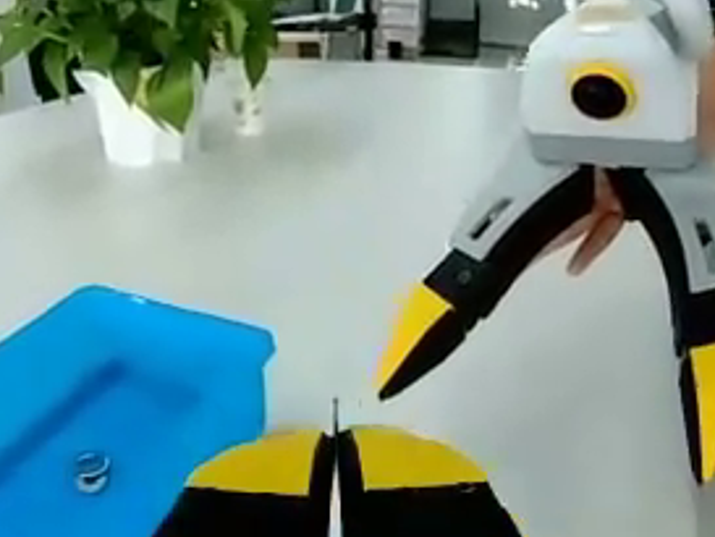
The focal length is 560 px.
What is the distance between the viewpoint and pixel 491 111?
101.3 centimetres

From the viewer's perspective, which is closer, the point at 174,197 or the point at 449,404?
the point at 449,404

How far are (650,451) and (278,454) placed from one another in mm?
226

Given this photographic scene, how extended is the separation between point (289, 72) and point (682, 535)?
148.8cm

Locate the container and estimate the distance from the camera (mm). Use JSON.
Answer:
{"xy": [19, 417], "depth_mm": 237}

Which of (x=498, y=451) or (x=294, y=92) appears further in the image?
(x=294, y=92)

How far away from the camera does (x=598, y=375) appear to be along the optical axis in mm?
306

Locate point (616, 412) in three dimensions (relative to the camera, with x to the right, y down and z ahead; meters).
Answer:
(0.142, 0.084, 0.276)

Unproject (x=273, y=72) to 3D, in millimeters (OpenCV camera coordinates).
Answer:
(-236, -552, 1479)

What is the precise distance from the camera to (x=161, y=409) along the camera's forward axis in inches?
10.81

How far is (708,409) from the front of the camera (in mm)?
154

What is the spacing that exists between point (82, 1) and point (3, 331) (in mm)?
393

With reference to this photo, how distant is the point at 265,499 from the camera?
0.284 feet

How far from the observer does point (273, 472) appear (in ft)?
0.316

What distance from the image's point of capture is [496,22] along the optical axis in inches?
201.56

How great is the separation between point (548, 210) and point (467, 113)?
2.585 ft

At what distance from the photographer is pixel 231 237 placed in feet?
1.562

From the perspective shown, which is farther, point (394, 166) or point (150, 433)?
point (394, 166)
